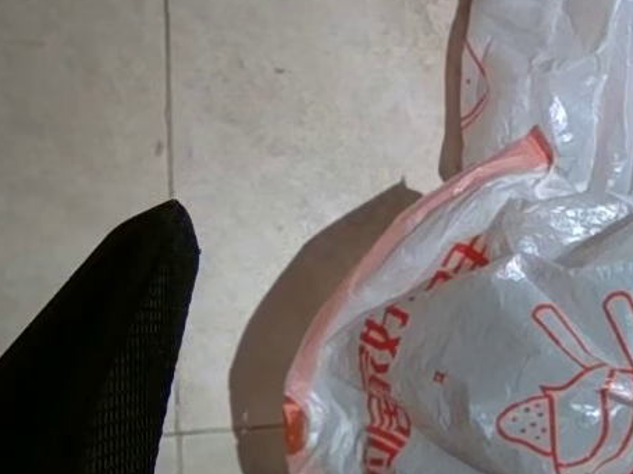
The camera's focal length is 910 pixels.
Q: the depth at pixel 329,260 in centimetres? Round it.
A: approximately 66 cm
Q: What depth does the camera see pixel 210,159 at in centimetres? Round it.
A: approximately 65 cm
Q: Estimate the distance between the camera and pixel 274,293. I need it in centimetres. Round it.
A: approximately 65 cm
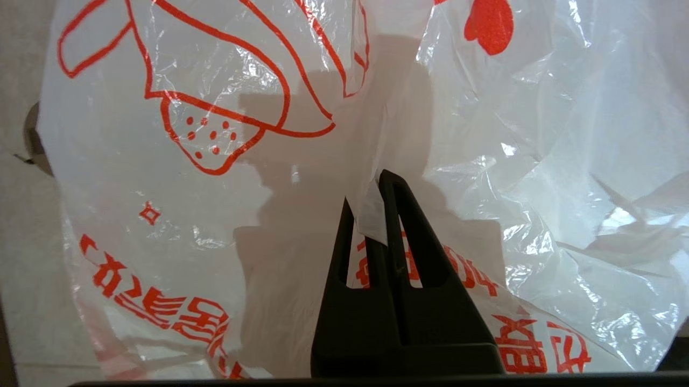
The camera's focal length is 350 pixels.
Q: the depth at pixel 25,307 in centimetres? Round it.
A: approximately 28 cm
Q: What depth does the camera see pixel 76,354 at in centimetres? Round it.
A: approximately 28 cm
Q: Estimate the distance between the camera and pixel 21,237. I need it in centimetres. Round it.
A: approximately 27 cm
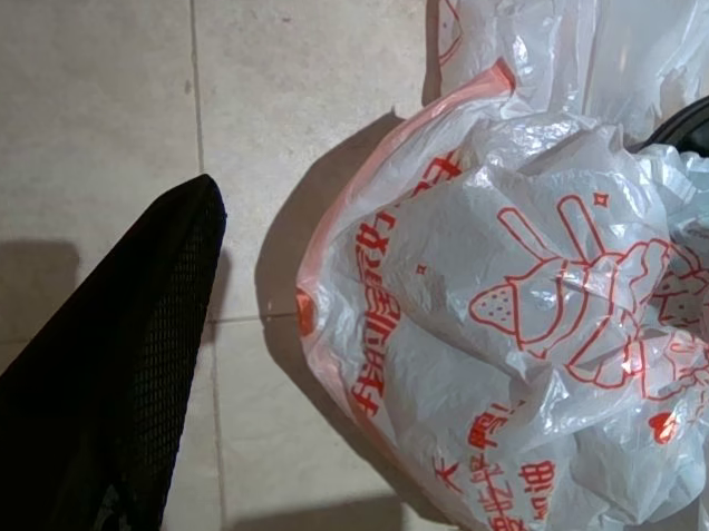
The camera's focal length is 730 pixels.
Q: the depth at pixel 149,33 in centimetres? Round it.
A: approximately 60 cm
Q: What depth does the camera see pixel 85,183 at in centimetres? Round it.
A: approximately 59 cm
Q: Estimate the distance between the camera and pixel 363,65. I need it in centimetres. Round it.
A: approximately 64 cm
